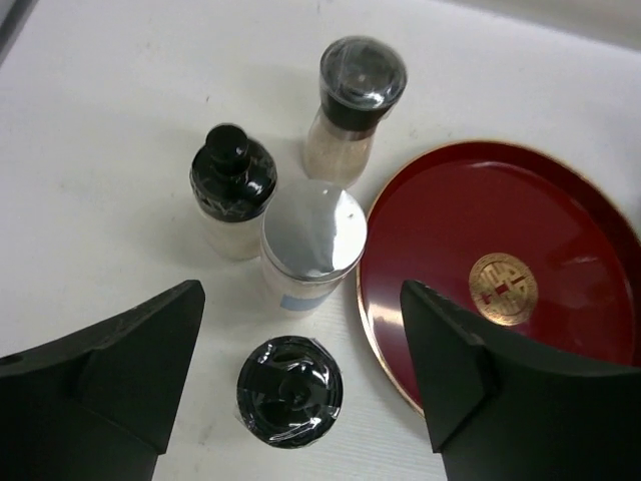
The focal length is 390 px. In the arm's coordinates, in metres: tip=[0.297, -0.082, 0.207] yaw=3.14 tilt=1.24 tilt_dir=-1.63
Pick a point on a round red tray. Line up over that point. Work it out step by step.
Round red tray: at (488, 222)
Spot straight below the gripper: (272, 344)
Error right in the image ≈ 0.214 m
Error up in the image ≈ 0.121 m
Image right, in the arm's axes = (cos(yaw), sin(yaw)) = (cos(3.14), sin(3.14)) = (-1.000, 0.002)
Image up, in the arm's axes = (-sin(yaw), cos(yaw)) = (-0.002, -1.000)
Move = error right × image right + error up × image up = 0.214 × (-1.000, 0.002) + 0.121 × (-0.002, -1.000) = (-0.214, -0.121) m
Target = tip + move = (0.297, -0.082) + (-0.214, -0.121) = (0.083, -0.203) m
Distance to move = √((-0.214)² + (-0.121)²) = 0.246 m
Lined up before the move (within 0.02 m)? 0.246 ≥ 0.02, so no
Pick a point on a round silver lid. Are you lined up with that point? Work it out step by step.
Round silver lid: at (314, 224)
Spot straight below the gripper: (272, 344)
Error right in the image ≈ 0.014 m
Error up in the image ≈ 0.051 m
Image right, in the arm's axes = (cos(yaw), sin(yaw)) = (cos(3.14), sin(3.14)) = (-1.000, 0.002)
Image up, in the arm's axes = (-sin(yaw), cos(yaw)) = (-0.002, -1.000)
Move = error right × image right + error up × image up = 0.014 × (-1.000, 0.002) + 0.051 × (-0.002, -1.000) = (-0.014, -0.051) m
Target = tip + move = (0.297, -0.082) + (-0.014, -0.051) = (0.283, -0.133) m
Distance to move = √((-0.014)² + (-0.051)²) = 0.053 m
Lined up (within 0.02 m)? 0.053 ≥ 0.02, so no
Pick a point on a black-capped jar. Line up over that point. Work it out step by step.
Black-capped jar: at (232, 175)
Spot straight below the gripper: (272, 344)
Error right in the image ≈ -0.035 m
Error up in the image ≈ 0.092 m
Image right, in the arm's axes = (cos(yaw), sin(yaw)) = (cos(3.14), sin(3.14)) = (-1.000, 0.002)
Image up, in the arm's axes = (-sin(yaw), cos(yaw)) = (-0.002, -1.000)
Move = error right × image right + error up × image up = -0.035 × (-1.000, 0.002) + 0.092 × (-0.002, -1.000) = (0.035, -0.092) m
Target = tip + move = (0.297, -0.082) + (0.035, -0.092) = (0.332, -0.174) m
Distance to move = √(0.035² + (-0.092)²) = 0.098 m
Lined up before the move (within 0.02 m)? 0.098 ≥ 0.02, so no
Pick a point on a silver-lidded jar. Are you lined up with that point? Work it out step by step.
Silver-lidded jar: at (364, 74)
Spot straight below the gripper: (272, 344)
Error right in the image ≈ 0.051 m
Error up in the image ≈ 0.170 m
Image right, in the arm's axes = (cos(yaw), sin(yaw)) = (cos(3.14), sin(3.14)) = (-1.000, 0.002)
Image up, in the arm's axes = (-sin(yaw), cos(yaw)) = (-0.002, -1.000)
Move = error right × image right + error up × image up = 0.051 × (-1.000, 0.002) + 0.170 × (-0.002, -1.000) = (-0.051, -0.170) m
Target = tip + move = (0.297, -0.082) + (-0.051, -0.170) = (0.246, -0.252) m
Distance to move = √((-0.051)² + (-0.170)²) = 0.177 m
Lined up (within 0.02 m)? 0.177 ≥ 0.02, so no
